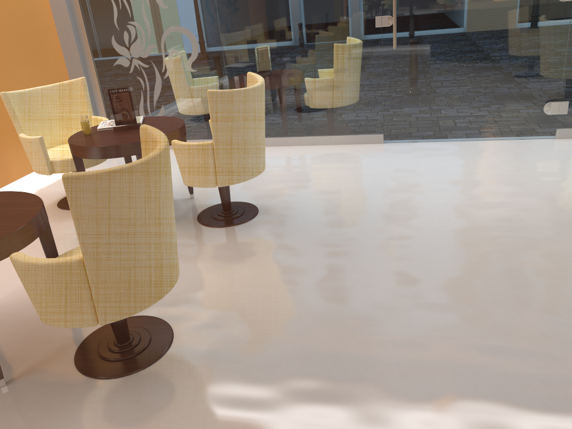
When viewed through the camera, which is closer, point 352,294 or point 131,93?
point 352,294

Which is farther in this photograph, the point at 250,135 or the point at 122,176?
the point at 250,135

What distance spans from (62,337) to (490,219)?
274cm

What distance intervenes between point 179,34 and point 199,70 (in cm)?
41

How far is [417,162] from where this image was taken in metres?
4.55

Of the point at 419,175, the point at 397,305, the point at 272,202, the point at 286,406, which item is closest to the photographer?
the point at 286,406

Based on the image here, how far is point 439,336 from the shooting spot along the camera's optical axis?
2.30 metres

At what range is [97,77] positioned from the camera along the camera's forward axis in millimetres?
5625

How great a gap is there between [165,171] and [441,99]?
11.9ft

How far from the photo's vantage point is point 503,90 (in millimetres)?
4743

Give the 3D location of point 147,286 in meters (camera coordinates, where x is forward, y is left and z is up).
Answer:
(2.07, 0.58, -0.30)

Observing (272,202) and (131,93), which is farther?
(272,202)

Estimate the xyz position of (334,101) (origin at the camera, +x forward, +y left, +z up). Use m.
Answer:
(5.14, -0.50, 1.17)

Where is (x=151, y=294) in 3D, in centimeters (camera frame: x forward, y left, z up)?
(210, 57, -34)

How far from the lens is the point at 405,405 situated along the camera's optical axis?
195 cm

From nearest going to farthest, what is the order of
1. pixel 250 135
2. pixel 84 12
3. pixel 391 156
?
pixel 250 135 < pixel 391 156 < pixel 84 12

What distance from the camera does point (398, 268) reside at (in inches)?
113

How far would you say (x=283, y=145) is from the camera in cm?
546

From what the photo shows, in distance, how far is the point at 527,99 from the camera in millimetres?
4726

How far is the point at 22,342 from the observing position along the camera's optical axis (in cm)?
256

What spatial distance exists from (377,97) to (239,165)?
7.32 feet

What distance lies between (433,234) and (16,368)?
2.48 m

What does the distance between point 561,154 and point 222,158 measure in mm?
3075
